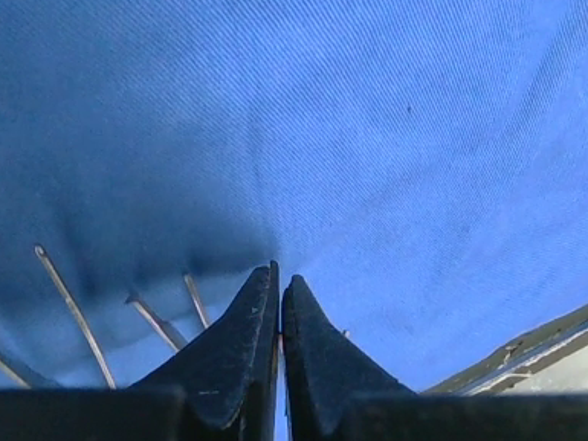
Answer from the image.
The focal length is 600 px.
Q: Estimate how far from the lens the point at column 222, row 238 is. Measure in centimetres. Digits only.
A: 14.1
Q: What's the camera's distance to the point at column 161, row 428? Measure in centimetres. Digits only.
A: 3.5
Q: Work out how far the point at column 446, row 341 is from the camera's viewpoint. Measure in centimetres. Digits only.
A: 27.1
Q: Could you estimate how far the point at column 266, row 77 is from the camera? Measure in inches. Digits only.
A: 4.3
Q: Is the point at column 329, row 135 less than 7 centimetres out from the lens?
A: no
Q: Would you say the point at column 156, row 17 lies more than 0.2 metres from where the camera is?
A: no
